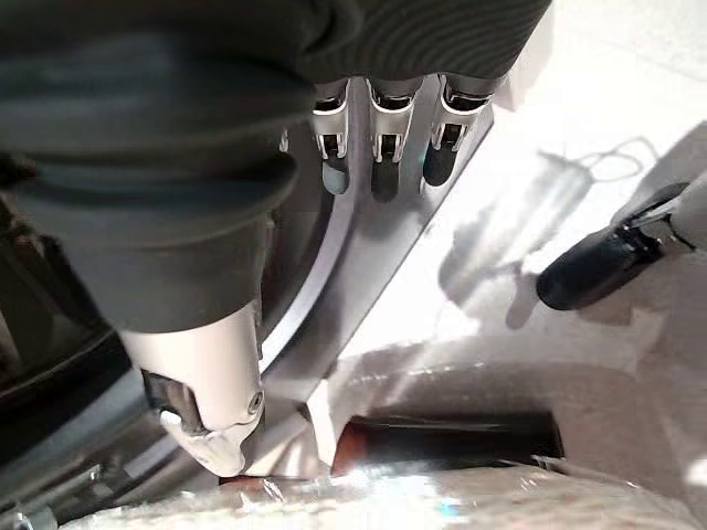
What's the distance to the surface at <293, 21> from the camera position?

The distance between the lens and the surface at <293, 21> is 2.1 in.

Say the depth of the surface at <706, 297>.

From the lens, the surface at <706, 297> is about 15.5 in away.

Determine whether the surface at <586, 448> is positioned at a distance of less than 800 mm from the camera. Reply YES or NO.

YES.

